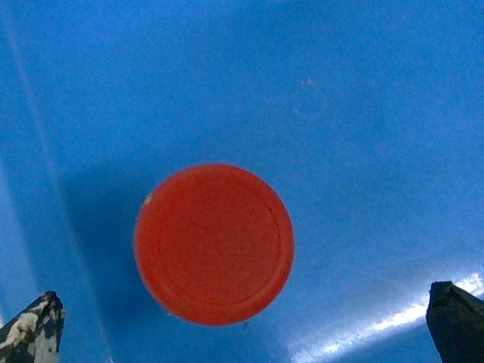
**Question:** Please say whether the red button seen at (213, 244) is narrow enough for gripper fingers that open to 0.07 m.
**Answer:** yes

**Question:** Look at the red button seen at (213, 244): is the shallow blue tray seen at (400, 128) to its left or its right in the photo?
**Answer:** right

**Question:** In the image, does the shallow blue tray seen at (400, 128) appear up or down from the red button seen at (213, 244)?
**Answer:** up

